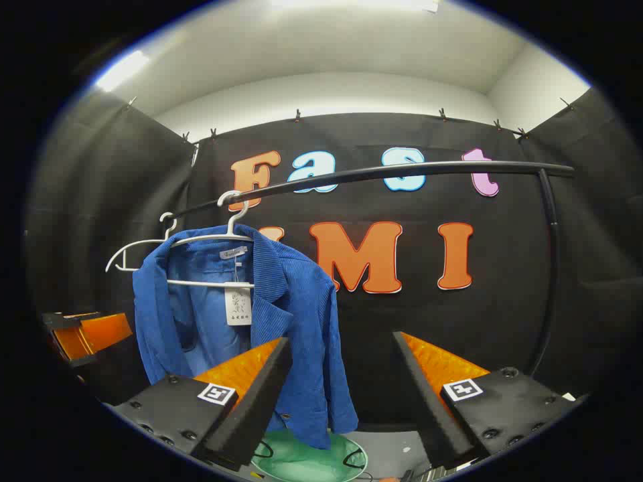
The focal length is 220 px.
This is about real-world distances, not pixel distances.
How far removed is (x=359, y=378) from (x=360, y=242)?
73.7 centimetres

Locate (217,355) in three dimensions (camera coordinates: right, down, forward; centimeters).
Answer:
(-23.1, 27.6, 36.1)

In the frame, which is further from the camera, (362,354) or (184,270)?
(362,354)

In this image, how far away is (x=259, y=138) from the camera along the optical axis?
1.03 metres

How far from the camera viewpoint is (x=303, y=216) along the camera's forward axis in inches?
36.82

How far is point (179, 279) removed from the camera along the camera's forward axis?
362 millimetres

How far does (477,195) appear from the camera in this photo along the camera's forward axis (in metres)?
0.79

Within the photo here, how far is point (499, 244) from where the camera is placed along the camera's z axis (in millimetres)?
736

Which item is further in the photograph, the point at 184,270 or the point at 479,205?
the point at 479,205

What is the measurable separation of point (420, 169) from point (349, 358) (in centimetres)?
92.5

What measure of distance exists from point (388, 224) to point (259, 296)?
65.6 cm

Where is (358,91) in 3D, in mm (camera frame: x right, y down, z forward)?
(209, -1081, 1033)

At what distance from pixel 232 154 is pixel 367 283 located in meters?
1.03

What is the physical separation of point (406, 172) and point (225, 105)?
52.26 inches

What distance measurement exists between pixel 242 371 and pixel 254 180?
1041 mm

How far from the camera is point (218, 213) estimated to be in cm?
97.3

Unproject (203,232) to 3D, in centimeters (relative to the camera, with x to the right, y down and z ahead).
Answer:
(-23.9, -2.0, 38.6)

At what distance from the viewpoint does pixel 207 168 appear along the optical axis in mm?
1042

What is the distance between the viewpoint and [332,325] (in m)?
0.42

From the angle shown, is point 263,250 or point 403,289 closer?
point 263,250

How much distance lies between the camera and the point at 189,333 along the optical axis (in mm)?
365
